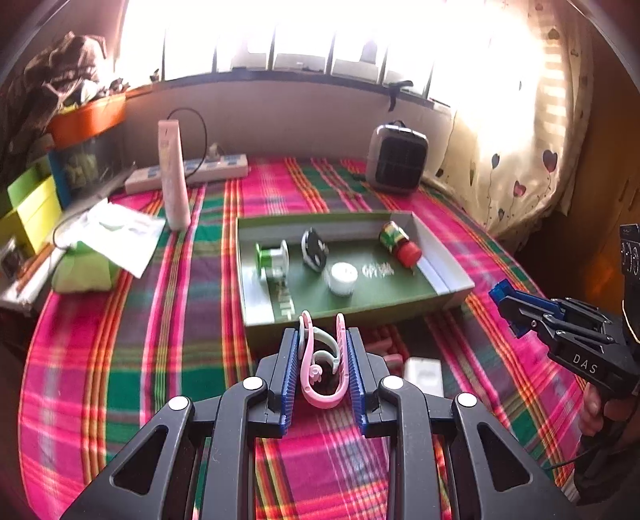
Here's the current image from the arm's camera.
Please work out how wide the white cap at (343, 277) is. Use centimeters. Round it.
Roughly 3 centimeters.

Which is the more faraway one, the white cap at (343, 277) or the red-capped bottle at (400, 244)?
The red-capped bottle is further.

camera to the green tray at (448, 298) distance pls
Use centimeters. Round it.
Close to 23 centimeters.

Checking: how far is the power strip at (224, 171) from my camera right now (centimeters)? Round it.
About 41 centimeters from the camera.

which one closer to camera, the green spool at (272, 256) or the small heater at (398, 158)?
The green spool is nearer the lens.

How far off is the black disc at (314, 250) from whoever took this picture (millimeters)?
Roughly 258 millimeters.

